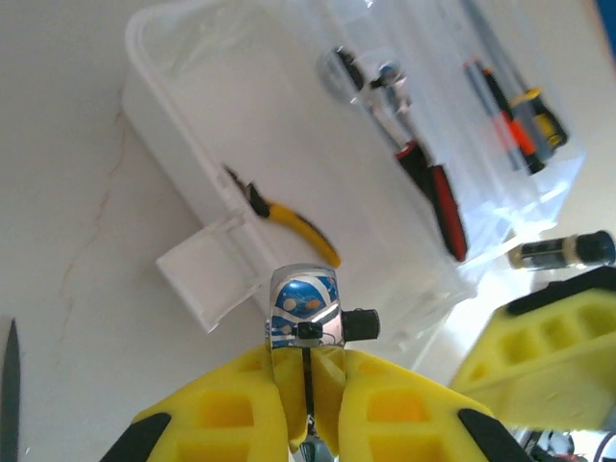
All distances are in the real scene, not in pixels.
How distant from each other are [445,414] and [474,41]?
0.310m

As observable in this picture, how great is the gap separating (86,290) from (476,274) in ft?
0.853

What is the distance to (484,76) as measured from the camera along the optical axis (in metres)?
0.286

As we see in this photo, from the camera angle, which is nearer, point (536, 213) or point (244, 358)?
point (244, 358)

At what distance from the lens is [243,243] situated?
209 millimetres

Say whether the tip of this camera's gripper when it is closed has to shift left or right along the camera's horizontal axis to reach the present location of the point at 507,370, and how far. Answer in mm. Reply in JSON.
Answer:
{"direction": "right", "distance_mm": 61}

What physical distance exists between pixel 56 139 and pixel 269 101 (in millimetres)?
155

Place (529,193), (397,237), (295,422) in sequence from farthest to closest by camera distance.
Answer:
(397,237), (529,193), (295,422)

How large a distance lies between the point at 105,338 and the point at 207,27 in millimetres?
194

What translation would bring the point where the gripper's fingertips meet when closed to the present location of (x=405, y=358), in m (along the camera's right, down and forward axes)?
(0.066, 0.054, 0.169)

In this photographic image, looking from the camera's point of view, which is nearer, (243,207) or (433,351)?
(243,207)

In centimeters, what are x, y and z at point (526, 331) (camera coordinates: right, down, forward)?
(7.3, 3.4, 12.5)

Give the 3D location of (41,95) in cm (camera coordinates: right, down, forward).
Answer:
(-15.5, -7.8, 21.7)

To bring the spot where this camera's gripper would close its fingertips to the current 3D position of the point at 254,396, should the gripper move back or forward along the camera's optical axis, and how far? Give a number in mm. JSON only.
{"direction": "back", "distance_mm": 24}

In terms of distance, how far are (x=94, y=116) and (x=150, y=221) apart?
7.3cm

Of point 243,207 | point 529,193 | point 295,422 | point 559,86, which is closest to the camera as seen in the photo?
point 295,422

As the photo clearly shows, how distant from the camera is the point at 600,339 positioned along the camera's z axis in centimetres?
11.0

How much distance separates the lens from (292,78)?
325 mm

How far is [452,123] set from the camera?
0.954 feet

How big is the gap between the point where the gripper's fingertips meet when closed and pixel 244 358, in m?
0.019

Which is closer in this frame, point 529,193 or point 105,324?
point 105,324

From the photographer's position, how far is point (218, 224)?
21.1 cm

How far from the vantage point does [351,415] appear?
63 mm

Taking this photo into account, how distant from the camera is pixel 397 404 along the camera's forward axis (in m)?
0.071

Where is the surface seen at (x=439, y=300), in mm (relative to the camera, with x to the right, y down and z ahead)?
(102, 55, 294)

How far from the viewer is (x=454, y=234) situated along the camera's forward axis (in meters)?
0.245

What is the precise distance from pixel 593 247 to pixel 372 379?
46.8 cm
